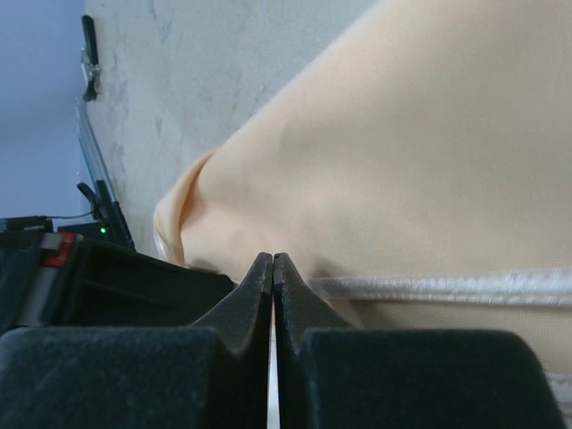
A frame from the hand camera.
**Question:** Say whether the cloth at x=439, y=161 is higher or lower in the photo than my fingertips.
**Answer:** Higher.

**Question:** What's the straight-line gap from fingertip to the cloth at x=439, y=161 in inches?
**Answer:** 2.8 in.

